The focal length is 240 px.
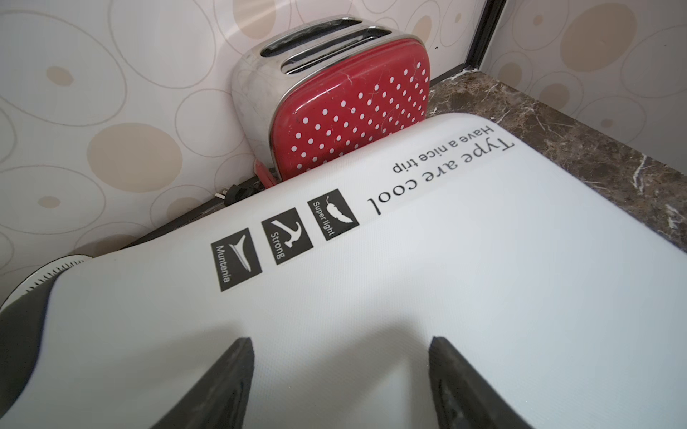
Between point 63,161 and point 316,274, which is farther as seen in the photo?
point 63,161

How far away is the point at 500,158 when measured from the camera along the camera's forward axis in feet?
0.52

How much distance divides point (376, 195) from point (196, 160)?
35.9cm

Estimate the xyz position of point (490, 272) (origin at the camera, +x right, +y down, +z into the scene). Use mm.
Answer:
(73, 27, 118)

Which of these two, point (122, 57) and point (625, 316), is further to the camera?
point (122, 57)

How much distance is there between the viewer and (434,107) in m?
0.53

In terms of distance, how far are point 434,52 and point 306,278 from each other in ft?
2.05

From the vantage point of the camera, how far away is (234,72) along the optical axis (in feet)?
1.06

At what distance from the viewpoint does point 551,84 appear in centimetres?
54.9

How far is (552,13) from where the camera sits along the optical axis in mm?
494

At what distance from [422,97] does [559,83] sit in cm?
43.6

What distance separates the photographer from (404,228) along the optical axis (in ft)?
0.44

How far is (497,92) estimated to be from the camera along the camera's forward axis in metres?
0.54

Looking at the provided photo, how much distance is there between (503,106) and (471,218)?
20.40 inches

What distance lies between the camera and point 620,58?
1.467 feet

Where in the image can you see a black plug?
(238, 193)

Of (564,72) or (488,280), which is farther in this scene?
(564,72)

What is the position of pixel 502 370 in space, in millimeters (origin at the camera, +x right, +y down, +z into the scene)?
(66, 60, 98)
